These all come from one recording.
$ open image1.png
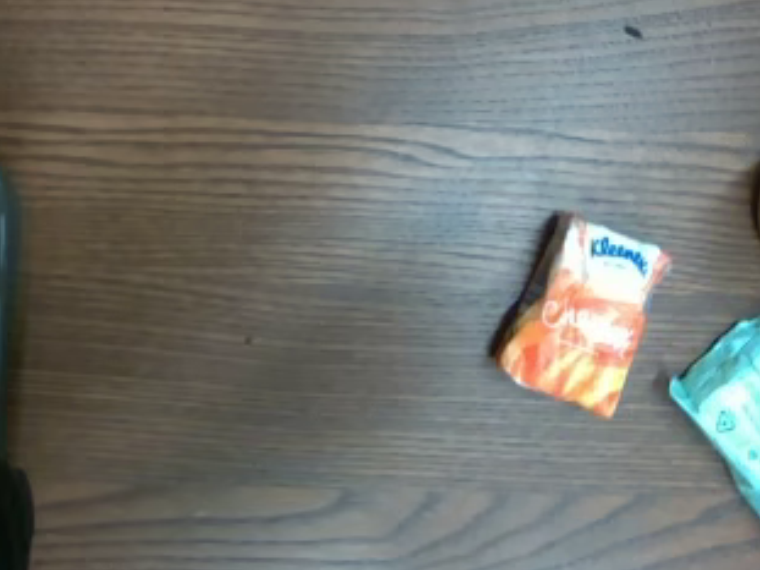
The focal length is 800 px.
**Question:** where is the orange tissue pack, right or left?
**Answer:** right

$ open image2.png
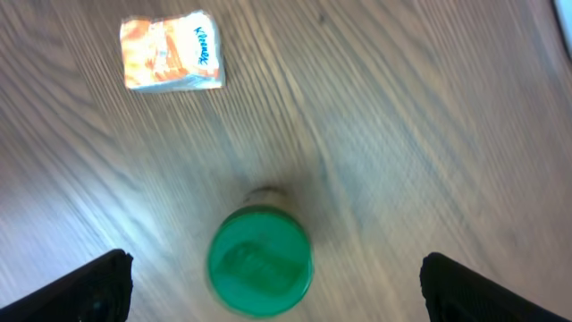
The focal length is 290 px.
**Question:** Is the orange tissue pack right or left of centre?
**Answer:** left

